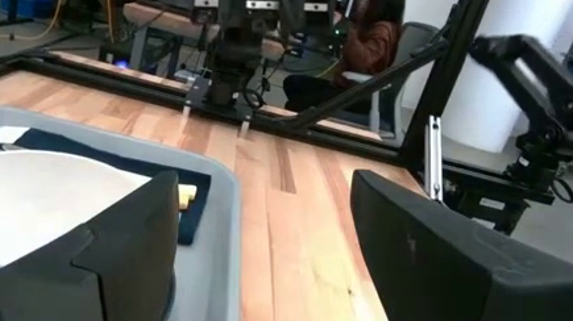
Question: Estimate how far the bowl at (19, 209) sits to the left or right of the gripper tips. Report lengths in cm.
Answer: Maybe 16.9cm to the left.

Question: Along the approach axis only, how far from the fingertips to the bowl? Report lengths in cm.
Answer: Approximately 17.6cm.

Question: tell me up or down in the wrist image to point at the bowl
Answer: Down.

